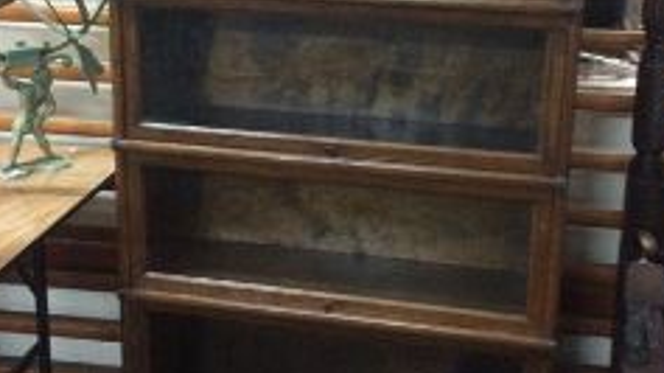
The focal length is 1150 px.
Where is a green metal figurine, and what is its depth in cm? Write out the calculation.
Pixel: (29, 105)
Edge pixels: (26, 46), (32, 172)
Span in the image = √((32 − 26)² + (172 − 46)²) = 126 px
Physical span ≈ 24.6 cm
Depth = focal length × physical span / span in the image = 1150 × 24.6 / 126 = 224.5 cm
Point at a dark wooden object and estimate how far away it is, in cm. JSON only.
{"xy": [346, 51], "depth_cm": 214.2}
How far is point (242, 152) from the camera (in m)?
2.10
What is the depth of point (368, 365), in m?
2.35
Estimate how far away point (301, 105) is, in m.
2.19
